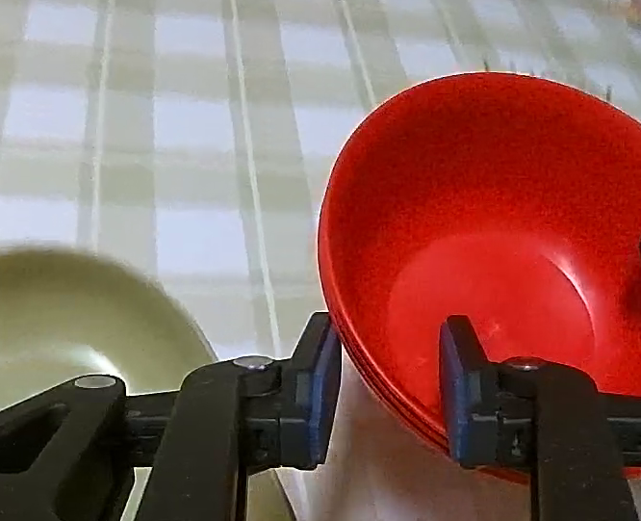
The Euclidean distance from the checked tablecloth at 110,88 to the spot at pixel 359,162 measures 7 inches.
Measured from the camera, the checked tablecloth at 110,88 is 12 inches away.
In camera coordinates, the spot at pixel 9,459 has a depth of 3 inches.
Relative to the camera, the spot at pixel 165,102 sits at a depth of 12 inches.
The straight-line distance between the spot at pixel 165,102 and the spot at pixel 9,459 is 10 inches.
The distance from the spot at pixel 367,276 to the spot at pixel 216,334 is 3 inches.
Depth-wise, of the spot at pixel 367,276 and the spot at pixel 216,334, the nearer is the spot at pixel 367,276.
